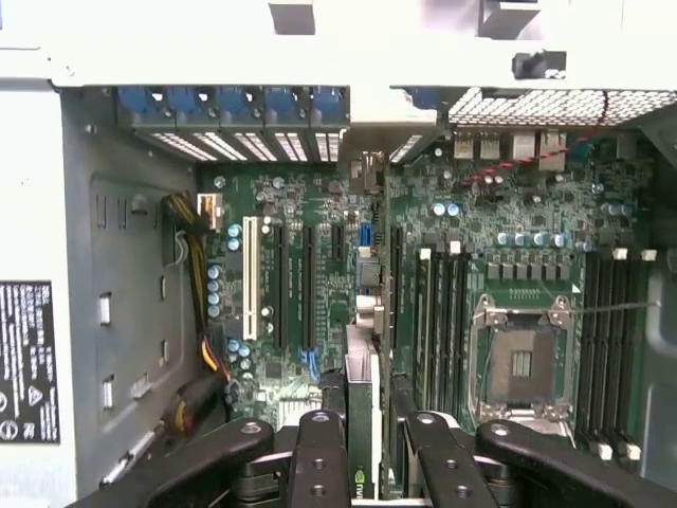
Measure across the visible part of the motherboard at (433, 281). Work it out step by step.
True size ≈ 31.6 cm
Opposite edges: (208, 271), (643, 292)
Apparent size = √((643 - 208)² + (292 - 271)²) = 436 px
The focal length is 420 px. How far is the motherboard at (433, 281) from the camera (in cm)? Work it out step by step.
Depth = focal length × true size / apparent size = 420 × 31.6 / 436 = 30.4 cm
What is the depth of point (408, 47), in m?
0.14
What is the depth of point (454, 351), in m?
0.30
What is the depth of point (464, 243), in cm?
28.3
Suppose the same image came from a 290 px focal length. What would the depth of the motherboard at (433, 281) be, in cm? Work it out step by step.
Depth = focal length × true size / apparent size = 290 × 31.6 / 436 = 21.0 cm
